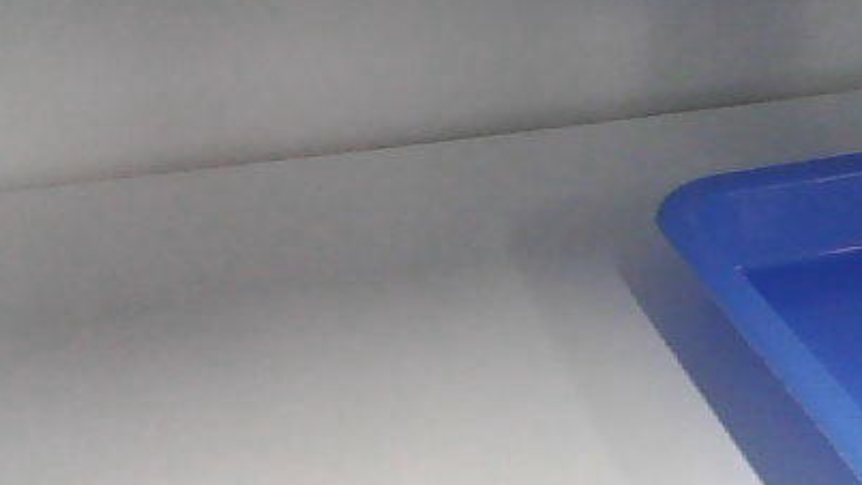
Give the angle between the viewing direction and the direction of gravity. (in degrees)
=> Approximately 62°
